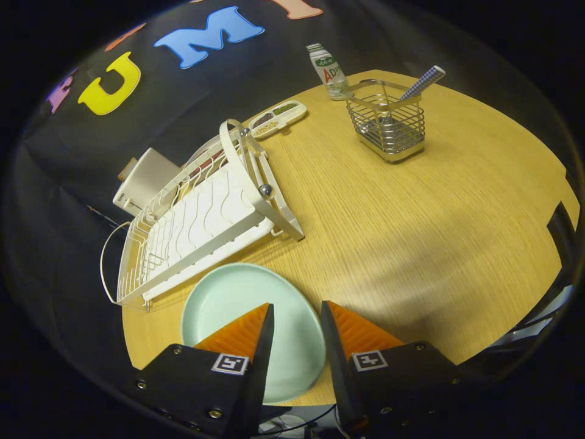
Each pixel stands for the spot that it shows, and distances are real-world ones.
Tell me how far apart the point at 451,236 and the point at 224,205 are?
0.33 meters

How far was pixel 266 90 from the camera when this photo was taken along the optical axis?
0.61 metres

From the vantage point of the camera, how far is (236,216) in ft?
0.97

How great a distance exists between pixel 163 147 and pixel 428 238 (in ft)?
2.84

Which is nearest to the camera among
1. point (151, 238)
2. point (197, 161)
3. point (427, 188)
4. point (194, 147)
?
point (427, 188)

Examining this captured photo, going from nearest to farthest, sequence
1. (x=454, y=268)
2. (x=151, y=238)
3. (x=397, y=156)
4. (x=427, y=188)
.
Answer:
1. (x=454, y=268)
2. (x=427, y=188)
3. (x=397, y=156)
4. (x=151, y=238)

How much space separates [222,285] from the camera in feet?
0.72

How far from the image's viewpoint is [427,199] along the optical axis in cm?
17.5

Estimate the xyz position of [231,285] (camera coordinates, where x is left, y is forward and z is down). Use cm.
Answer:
(7.1, 21.4, 8.8)

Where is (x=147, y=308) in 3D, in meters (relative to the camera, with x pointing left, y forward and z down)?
(0.299, 0.287, 0.202)

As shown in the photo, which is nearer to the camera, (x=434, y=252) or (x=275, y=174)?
(x=434, y=252)

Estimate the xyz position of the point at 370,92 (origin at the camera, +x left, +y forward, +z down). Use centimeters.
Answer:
(-18.8, 36.9, -36.2)

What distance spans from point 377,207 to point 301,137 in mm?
247

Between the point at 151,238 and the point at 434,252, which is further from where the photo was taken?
the point at 151,238

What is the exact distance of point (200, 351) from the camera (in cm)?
6.3

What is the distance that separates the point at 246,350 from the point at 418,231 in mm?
177

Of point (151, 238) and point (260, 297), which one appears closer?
point (260, 297)

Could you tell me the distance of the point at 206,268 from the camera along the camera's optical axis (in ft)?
0.80

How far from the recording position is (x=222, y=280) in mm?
221

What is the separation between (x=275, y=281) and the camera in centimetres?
18.7

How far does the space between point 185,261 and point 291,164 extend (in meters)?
0.23

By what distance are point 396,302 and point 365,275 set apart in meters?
0.04

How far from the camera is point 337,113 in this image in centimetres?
36.3
